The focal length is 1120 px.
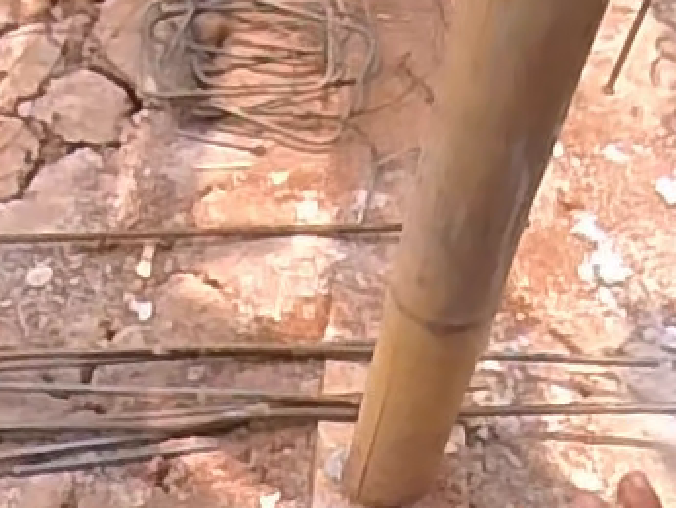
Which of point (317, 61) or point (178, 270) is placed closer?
point (178, 270)

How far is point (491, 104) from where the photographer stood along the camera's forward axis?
0.553 meters

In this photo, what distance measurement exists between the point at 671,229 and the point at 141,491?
0.628m

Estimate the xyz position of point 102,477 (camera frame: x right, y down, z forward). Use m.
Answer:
(-0.188, 0.179, 0.883)

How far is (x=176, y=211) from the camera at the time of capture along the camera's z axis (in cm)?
105.3

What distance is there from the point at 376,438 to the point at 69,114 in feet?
1.761

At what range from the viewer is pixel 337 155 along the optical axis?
1107 millimetres

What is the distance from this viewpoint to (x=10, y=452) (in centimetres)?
90.3

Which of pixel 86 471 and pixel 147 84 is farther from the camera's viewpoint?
pixel 147 84

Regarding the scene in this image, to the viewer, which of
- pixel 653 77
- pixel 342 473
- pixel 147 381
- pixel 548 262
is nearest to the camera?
pixel 342 473

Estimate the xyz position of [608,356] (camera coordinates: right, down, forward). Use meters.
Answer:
(0.245, 0.093, 1.027)

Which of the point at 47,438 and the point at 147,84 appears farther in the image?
the point at 147,84

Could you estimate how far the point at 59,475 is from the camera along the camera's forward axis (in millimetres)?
883

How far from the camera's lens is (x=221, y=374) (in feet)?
3.041

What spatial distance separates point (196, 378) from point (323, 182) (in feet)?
0.824

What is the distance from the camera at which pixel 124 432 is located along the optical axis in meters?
0.904

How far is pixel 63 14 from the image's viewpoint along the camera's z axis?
47.54 inches

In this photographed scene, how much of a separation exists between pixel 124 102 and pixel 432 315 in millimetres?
586

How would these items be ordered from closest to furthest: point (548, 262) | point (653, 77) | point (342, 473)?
point (342, 473), point (548, 262), point (653, 77)

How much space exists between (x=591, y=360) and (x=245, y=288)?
0.317 meters

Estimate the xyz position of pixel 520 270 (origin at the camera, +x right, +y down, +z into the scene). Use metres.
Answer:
(0.172, 0.016, 1.069)

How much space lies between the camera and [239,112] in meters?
1.113

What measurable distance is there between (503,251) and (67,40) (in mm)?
709
